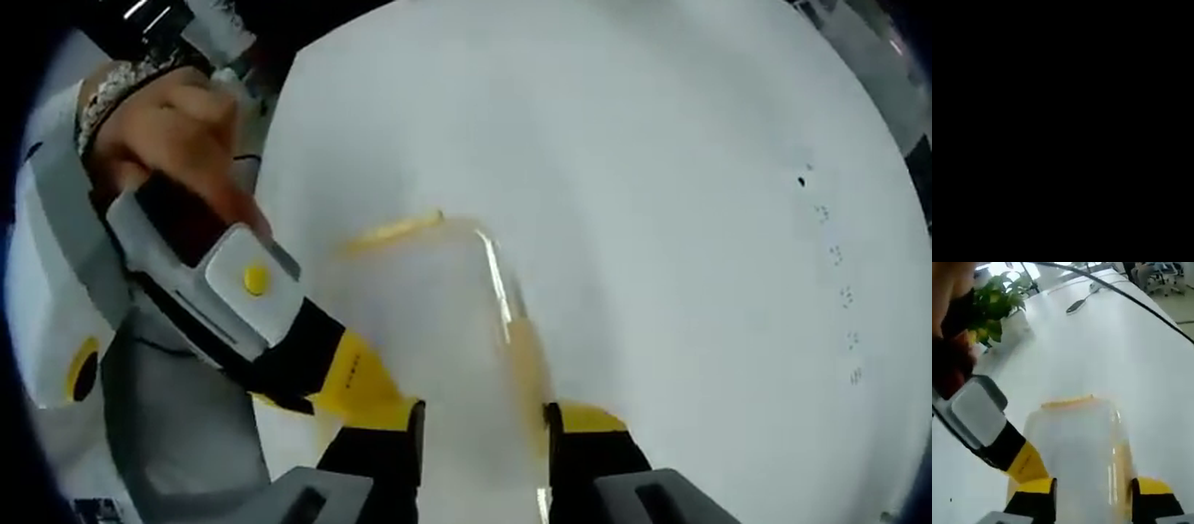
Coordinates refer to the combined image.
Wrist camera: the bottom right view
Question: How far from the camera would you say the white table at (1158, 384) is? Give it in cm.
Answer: ~21.4 cm

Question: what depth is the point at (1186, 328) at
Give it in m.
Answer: ~1.291 m

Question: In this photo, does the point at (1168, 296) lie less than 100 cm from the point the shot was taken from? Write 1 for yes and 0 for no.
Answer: 0

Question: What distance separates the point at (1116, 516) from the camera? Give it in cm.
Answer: ~13.3 cm

